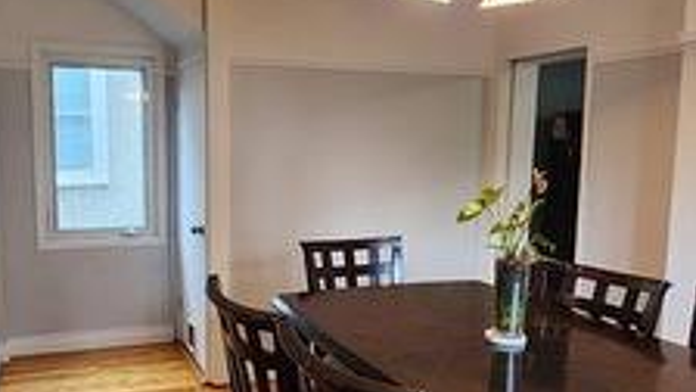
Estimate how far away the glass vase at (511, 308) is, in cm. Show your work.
Endpoints: (512, 255), (506, 350)
True size ≈ 26.4 cm
Apparent size = √((512 - 506)² + (350 - 255)²) = 95 px
Focal length ≈ 650 px
Depth = focal length · true size / apparent size = 650 · 26.4 / 95 = 180.6 cm
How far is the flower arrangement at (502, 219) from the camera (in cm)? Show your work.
Endpoints: (457, 213), (539, 213)
True size ≈ 22.4 cm
Apparent size = 539 - 457 = 82 px
Depth = focal length · true size / apparent size = 650 · 22.4 / 82 = 177.6 cm
